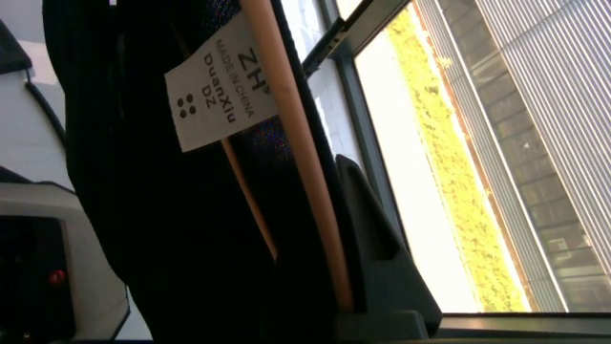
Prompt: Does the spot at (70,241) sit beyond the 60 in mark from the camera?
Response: no

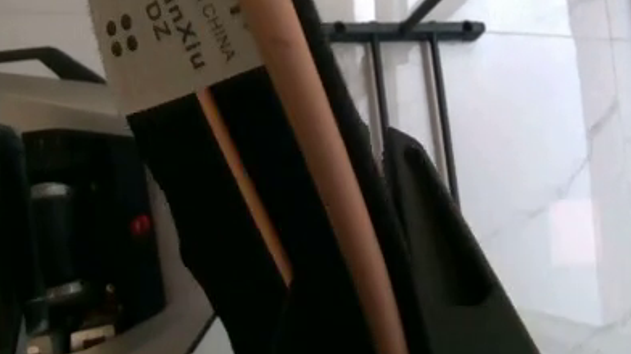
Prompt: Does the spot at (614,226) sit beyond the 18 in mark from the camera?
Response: yes

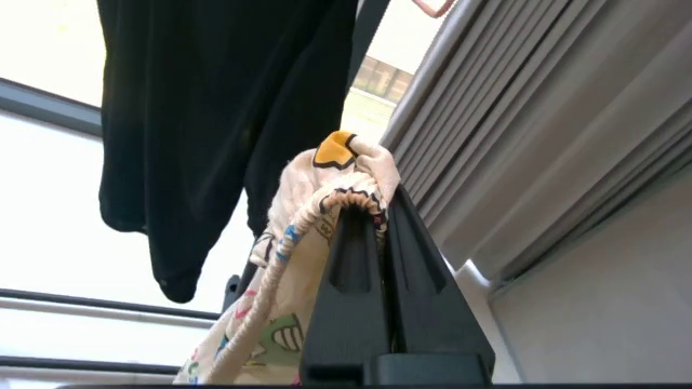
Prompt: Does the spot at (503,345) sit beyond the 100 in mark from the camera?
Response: no

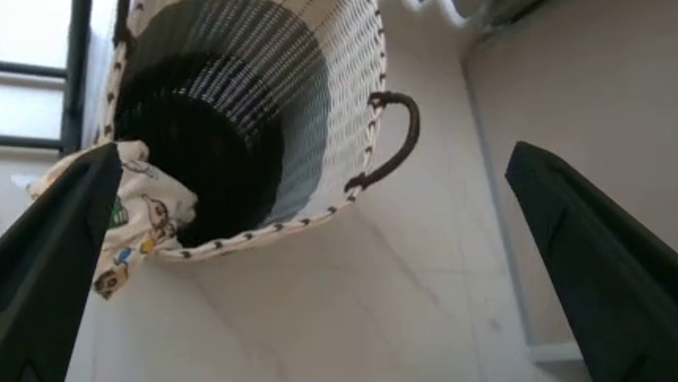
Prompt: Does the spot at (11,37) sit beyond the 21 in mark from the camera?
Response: yes

